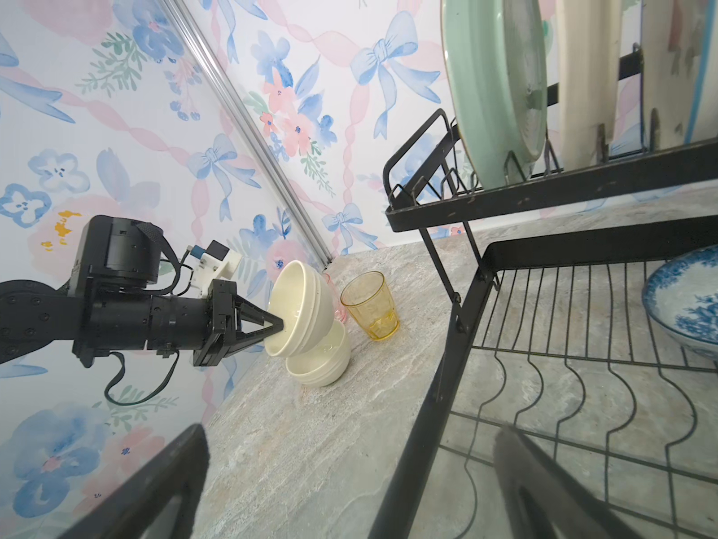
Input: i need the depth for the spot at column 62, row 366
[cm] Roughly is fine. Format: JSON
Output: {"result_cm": 48}
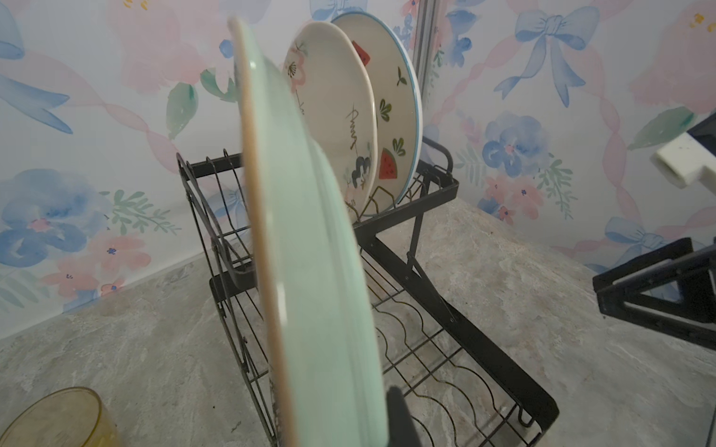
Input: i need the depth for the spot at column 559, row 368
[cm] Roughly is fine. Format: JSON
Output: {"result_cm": 47}
